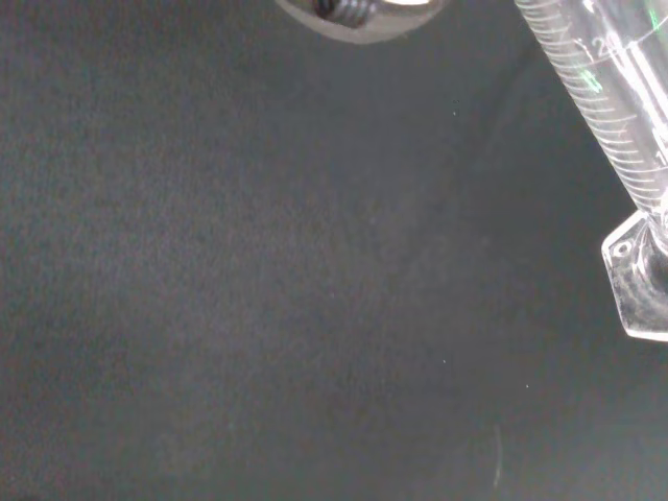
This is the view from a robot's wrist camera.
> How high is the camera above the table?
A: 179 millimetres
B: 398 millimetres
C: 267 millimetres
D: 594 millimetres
C: 267 millimetres
